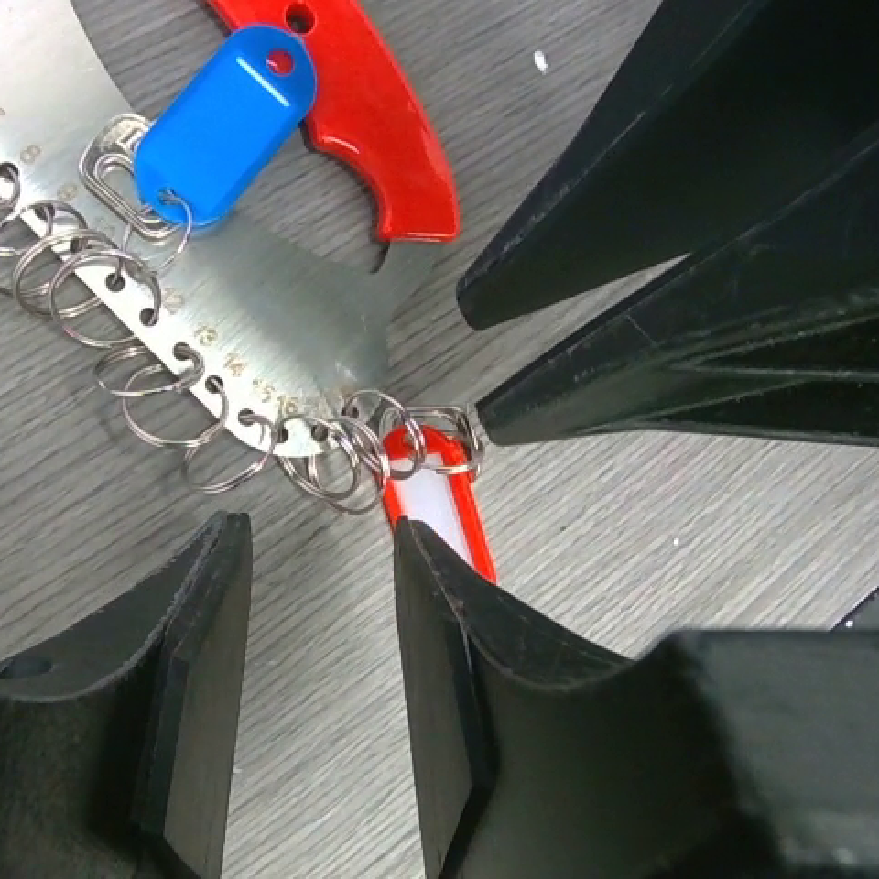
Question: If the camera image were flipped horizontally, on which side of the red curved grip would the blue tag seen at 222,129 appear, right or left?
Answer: right

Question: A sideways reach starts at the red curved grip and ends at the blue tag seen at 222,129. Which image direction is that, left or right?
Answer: left

